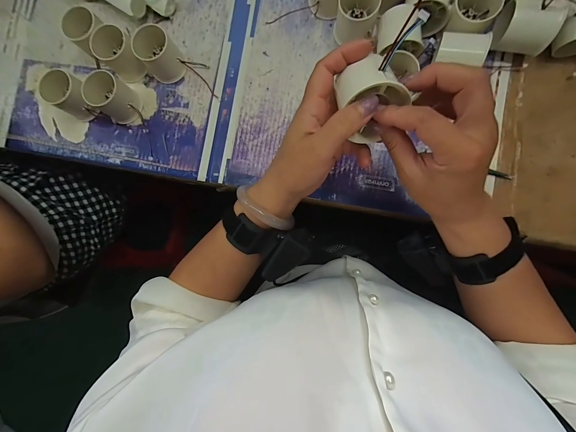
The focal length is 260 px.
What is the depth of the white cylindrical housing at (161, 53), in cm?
36.3
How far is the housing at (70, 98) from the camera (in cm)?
36.8
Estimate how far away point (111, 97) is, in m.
0.342
